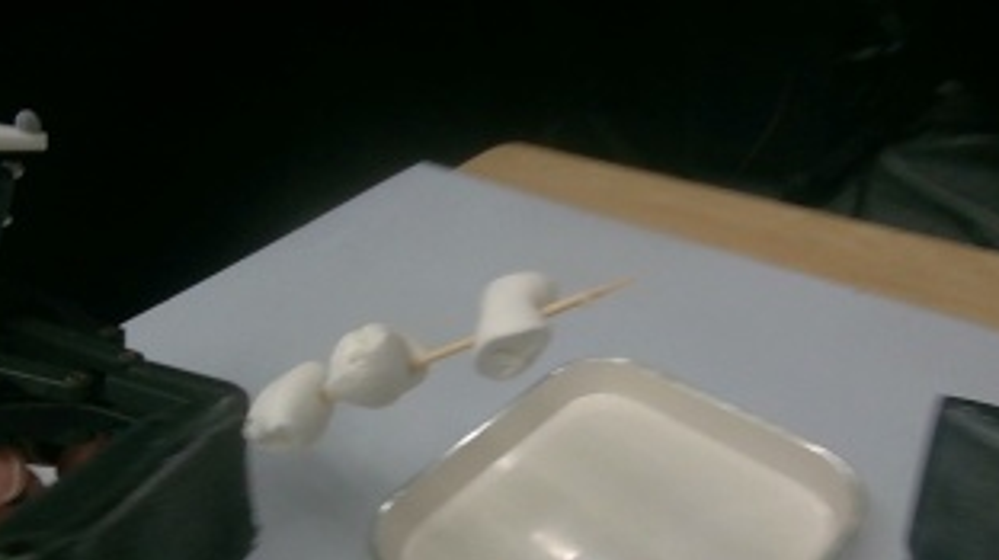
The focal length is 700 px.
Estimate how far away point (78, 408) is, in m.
0.19
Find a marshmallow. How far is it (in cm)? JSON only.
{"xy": [376, 360], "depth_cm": 17.8}
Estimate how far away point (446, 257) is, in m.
0.49
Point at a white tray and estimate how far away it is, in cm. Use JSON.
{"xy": [609, 542], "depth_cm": 27.8}
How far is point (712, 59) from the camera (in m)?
1.47
